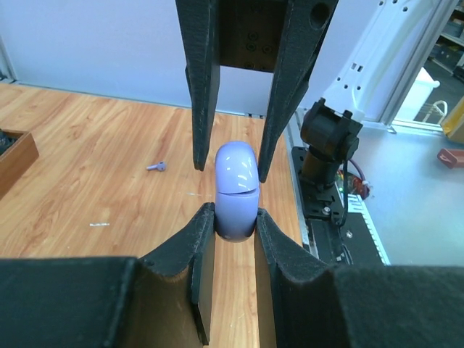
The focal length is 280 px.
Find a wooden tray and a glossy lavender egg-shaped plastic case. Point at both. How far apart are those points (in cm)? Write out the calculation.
Wooden tray: at (22, 155), depth ≈ 44.1 cm
Glossy lavender egg-shaped plastic case: at (235, 168), depth ≈ 13.0 cm
Gap in the image plane ≈ 33.9 cm
Depth gap = 44.1 - 13.0 = 31.1 cm
Total distance = √(gap in the image plane² + depth gap²) = √(33.9² + 31.1²) = 46.0 cm
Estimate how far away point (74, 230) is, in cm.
38.2
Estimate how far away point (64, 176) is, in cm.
45.9
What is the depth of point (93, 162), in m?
0.496
